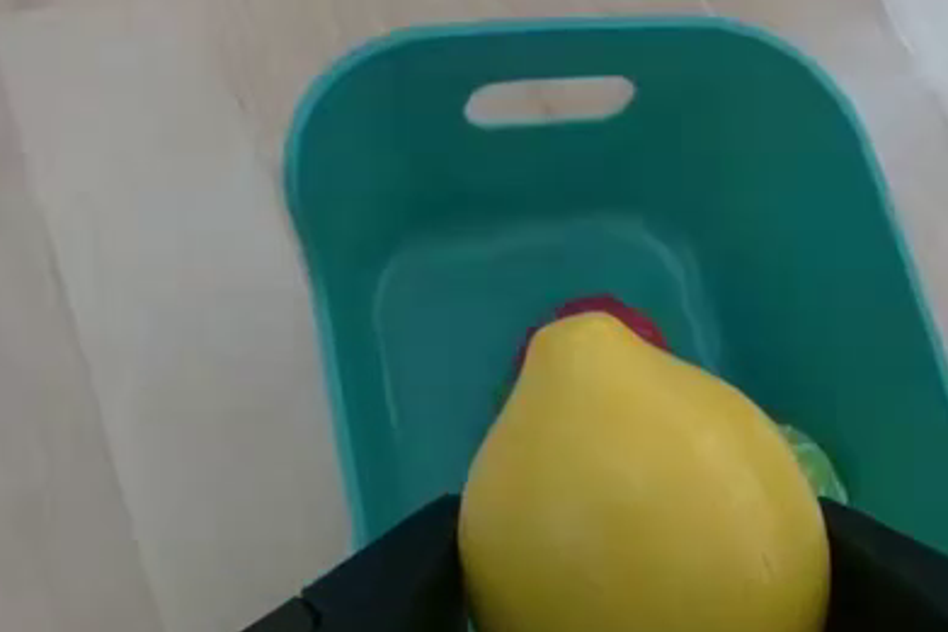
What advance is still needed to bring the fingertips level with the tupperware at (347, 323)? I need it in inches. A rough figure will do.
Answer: Close to 2 inches.
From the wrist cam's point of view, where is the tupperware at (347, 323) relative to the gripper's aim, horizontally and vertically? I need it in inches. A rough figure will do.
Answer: Adjust 2 inches left and 1 inch up.
